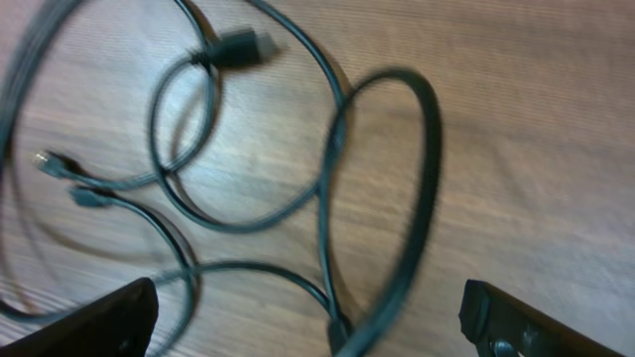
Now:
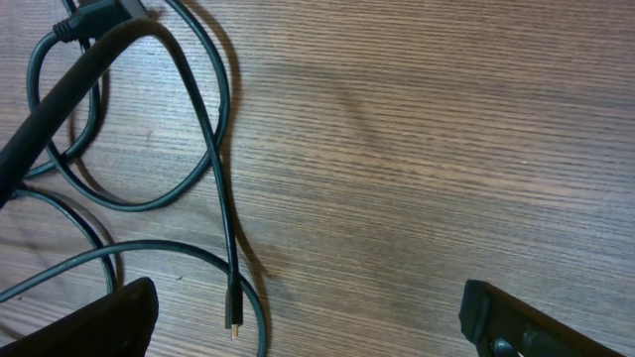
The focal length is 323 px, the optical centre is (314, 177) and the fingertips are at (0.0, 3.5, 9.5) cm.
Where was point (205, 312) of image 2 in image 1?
[284, 345]
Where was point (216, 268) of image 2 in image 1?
[305, 297]
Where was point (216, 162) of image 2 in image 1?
[325, 193]
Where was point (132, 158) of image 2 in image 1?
[232, 180]
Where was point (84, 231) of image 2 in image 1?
[173, 248]
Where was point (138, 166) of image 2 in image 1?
[237, 188]
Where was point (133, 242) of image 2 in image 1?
[221, 264]
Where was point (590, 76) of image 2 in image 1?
out of view
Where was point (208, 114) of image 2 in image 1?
[318, 146]
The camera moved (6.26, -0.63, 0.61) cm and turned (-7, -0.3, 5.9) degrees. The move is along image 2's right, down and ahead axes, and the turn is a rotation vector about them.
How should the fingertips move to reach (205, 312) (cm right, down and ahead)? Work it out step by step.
In image 1: (284, 345)
Lens distortion: small
Without the rotation = (284, 345) rotated by (7, 0.3, -5.9) degrees = (302, 300)
Shift in x = 302 - 205 = 97 px
Pixels from centre = 302 - 314 = -12 px
Depth = (focal length × move right - pixels from centre × move ahead) / shift = (323 × 6.26 - (-12) × 0.61) / 97 = (2021.98 - (-7.32)) / 97 = 2029.3 / 97 = 20.9 cm
Right of the camera = (x - centre x) × depth / focal length = (205 - 314) × 20.9 / 323 = -7.1 cm
Down from the camera = (y - centre y) × depth / focal length = (312 - 177) × 20.9 / 323 = 8.7 cm
From the fingertips = (right, down, depth) - fingertips = (-7.1, 8.7, 20.9) - (0.0, 3.5, 9.5) = (-7.1, 5.2, 11.4) cm
Between the fingers? no
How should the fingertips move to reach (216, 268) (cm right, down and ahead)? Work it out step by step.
In image 1: (305, 297)
Lens distortion: small
Without the rotation = (305, 297) rotated by (7, 0.3, -5.9) degrees = (317, 254)
Shift in x = 317 - 216 = 101 px
Pixels from centre = 317 - 314 = 3 px
Depth = (focal length × move right - pixels from centre × move ahead) / shift = (323 × 6.26 - 3 × 0.61) / 101 = (2021.98 - 1.83) / 101 = 2020.15 / 101 = 20.0 cm
Right of the camera = (x - centre x) × depth / focal length = (216 - 314) × 20.0 / 323 = -6.1 cm
Down from the camera = (y - centre y) × depth / focal length = (268 - 177) × 20.0 / 323 = 5.6 cm
From the fingertips = (right, down, depth) - fingertips = (-6.1, 5.6, 20.0) - (0.0, 3.5, 9.5) = (-6.1, 2.1, 10.5) cm
Between the fingers? no
